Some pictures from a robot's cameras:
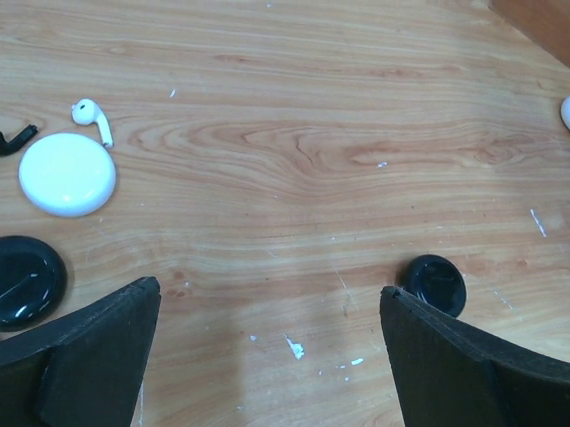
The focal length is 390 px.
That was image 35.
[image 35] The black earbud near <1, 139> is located 183 mm from the end effector's fingertips.
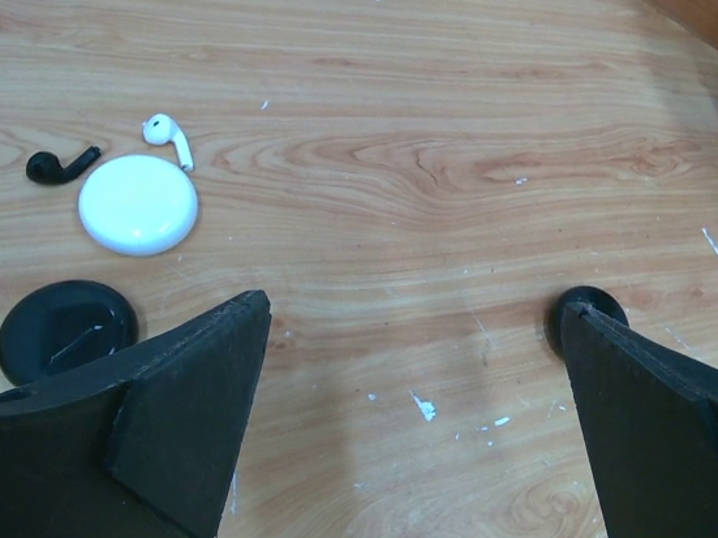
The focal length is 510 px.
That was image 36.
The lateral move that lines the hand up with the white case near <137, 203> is 127 mm left.
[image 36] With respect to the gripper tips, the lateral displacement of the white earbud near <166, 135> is 129 mm left.
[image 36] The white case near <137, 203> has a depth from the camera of 230 mm.
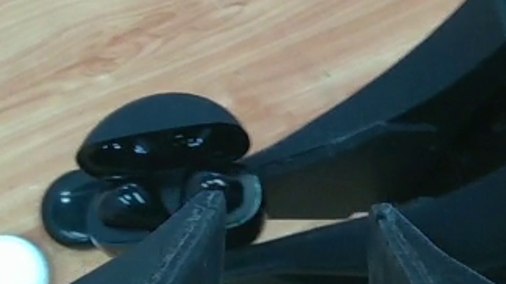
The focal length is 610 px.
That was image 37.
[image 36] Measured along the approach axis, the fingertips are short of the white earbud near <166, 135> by 125 mm.
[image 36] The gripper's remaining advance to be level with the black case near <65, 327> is 19 mm.
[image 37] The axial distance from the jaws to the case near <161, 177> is 14 mm.
